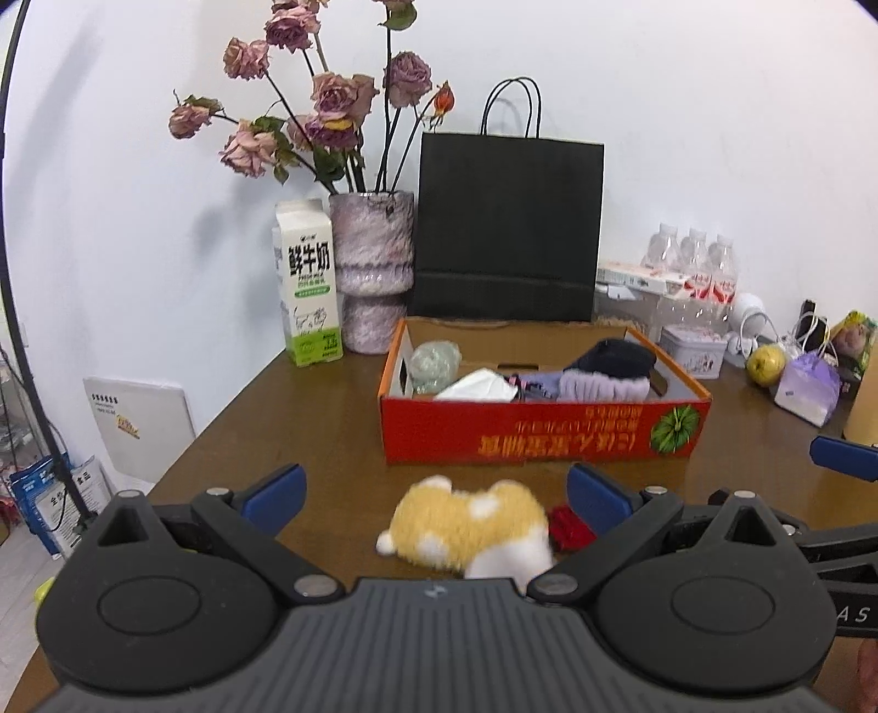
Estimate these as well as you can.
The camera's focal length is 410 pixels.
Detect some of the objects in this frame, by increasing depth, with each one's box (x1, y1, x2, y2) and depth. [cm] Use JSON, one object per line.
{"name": "yellow plush toy", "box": [376, 476, 554, 592], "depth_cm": 22.9}
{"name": "dark red cloth", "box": [548, 505, 596, 552], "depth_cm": 26.0}
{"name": "red cardboard box", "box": [378, 317, 711, 463], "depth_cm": 35.5}
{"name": "crumpled plastic bag", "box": [409, 341, 461, 394], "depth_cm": 48.2}
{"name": "yellow fruit", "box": [746, 343, 786, 388], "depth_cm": 49.7}
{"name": "milk carton", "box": [273, 199, 342, 366], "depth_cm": 52.2}
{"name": "black paper bag", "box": [409, 133, 604, 321], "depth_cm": 53.1}
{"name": "flower vase", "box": [329, 191, 414, 354], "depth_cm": 54.1}
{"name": "clear plastic bottle", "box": [710, 235, 738, 307], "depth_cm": 57.9}
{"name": "clear plastic bottle", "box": [678, 229, 713, 299], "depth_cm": 59.2}
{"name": "clear plastic bottle", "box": [675, 229, 697, 271], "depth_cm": 59.6}
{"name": "clear plastic bottle", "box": [641, 223, 679, 269], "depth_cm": 59.6}

